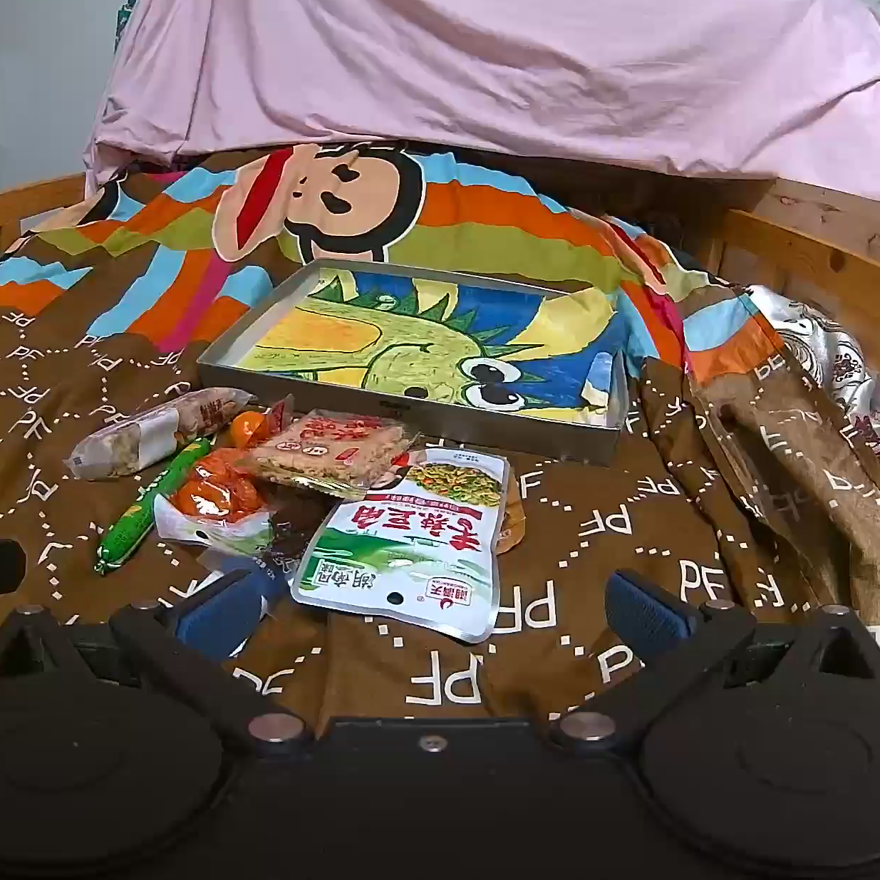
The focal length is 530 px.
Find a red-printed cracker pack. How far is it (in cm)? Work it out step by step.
Position in the image: (330, 444)
Edges: (270, 436), (398, 466)
Size in the image = sqrt((398 - 270)^2 + (466 - 436)^2) = 131 px
Real size: about 8.5 cm
Depth = focal length * real size / size in the image = 530 * 8.5 / 131 = 34.4 cm
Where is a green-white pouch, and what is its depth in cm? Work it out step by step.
Position in the image: (413, 552)
Edges: (330, 514), (496, 553)
Size in the image = sqrt((496 - 330)^2 + (553 - 514)^2) = 171 px
Real size: about 9.3 cm
Depth = focal length * real size / size in the image = 530 * 9.3 / 171 = 28.8 cm
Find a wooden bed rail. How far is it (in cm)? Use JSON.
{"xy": [854, 281], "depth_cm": 40.9}
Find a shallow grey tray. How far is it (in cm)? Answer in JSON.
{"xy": [427, 339], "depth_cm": 53.3}
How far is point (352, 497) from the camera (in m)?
0.297
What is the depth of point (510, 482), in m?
0.339
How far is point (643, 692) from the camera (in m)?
0.061
